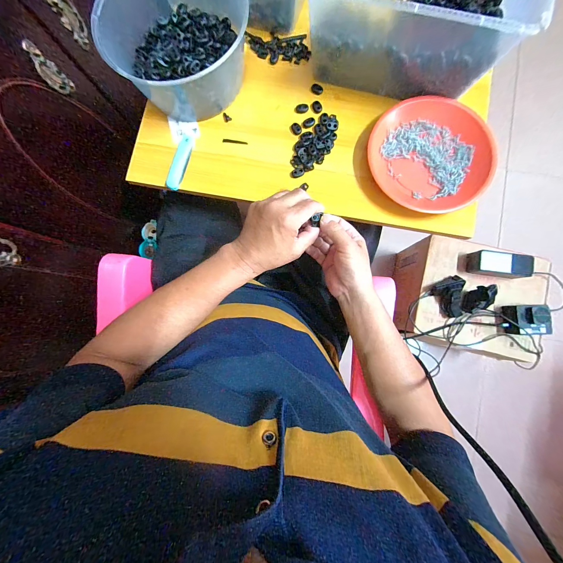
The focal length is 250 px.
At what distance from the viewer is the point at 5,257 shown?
0.383m

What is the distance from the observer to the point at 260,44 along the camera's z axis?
0.455m

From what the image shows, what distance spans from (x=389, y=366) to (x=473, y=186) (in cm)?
31.2

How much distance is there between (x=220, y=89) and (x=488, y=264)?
709 mm

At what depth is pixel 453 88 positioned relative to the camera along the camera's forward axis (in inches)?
15.30

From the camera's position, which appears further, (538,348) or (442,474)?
(538,348)

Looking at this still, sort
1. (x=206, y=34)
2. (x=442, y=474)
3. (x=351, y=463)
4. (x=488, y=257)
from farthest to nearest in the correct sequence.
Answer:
(x=488, y=257), (x=206, y=34), (x=442, y=474), (x=351, y=463)

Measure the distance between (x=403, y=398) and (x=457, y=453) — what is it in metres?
0.073

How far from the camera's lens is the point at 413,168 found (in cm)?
41.3

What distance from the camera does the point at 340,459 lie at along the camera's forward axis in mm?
203

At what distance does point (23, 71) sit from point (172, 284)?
0.459 metres

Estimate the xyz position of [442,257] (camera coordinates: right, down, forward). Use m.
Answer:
(0.434, -0.065, 0.668)

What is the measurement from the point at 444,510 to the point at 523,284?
708mm

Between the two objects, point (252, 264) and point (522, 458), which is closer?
point (252, 264)

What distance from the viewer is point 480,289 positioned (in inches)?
23.68

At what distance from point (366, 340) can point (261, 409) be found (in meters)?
0.187

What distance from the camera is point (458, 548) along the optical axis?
0.176 m

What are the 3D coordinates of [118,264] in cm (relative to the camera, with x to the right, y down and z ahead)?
(-27.6, -2.9, 41.9)

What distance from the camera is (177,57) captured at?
1.364 feet

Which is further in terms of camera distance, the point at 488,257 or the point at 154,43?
the point at 488,257

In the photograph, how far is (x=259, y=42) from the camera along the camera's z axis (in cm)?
45.6

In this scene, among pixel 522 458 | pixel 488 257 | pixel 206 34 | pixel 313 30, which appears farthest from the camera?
pixel 522 458

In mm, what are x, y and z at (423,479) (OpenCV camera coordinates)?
(137, 191, 239)
